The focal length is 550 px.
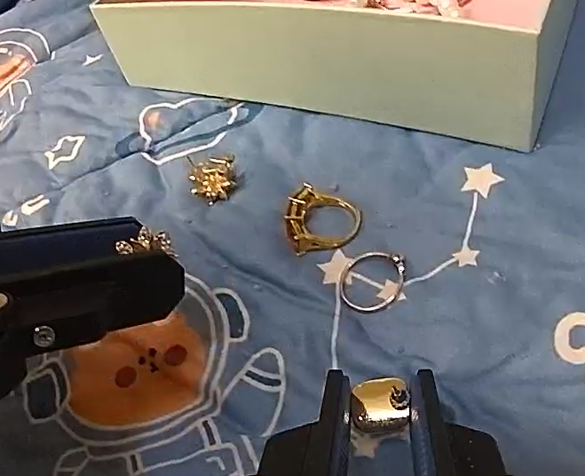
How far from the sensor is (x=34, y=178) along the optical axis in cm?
23.2

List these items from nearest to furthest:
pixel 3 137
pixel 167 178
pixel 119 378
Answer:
pixel 119 378 → pixel 167 178 → pixel 3 137

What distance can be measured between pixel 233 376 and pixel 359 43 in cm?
11.3

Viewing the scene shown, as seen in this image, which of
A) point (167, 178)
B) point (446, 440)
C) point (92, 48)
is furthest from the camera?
point (92, 48)

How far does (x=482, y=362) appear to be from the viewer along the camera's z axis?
5.26 inches

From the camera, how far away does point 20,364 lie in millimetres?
105

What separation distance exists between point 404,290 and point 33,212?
0.160m

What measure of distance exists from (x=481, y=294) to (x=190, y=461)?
9.3 cm

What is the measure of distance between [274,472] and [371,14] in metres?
0.136

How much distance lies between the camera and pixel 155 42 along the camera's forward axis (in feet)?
0.742

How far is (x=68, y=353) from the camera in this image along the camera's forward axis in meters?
0.167

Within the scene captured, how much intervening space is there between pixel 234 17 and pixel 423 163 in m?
0.089

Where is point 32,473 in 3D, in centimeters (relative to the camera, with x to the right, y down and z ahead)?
(-8.1, 7.0, 14.2)

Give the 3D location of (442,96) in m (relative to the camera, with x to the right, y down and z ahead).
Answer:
(0.049, -0.048, 0.173)

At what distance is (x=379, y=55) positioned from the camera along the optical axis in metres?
0.174

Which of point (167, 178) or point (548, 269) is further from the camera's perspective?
point (167, 178)

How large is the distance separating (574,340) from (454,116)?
0.087 metres

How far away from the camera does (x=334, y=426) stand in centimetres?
10.0

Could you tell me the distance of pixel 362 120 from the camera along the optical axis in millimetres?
203

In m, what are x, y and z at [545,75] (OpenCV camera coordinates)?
(0.082, -0.055, 0.161)

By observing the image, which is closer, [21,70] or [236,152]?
[236,152]

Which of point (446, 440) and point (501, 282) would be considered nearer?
point (446, 440)

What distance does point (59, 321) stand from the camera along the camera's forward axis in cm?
11.1
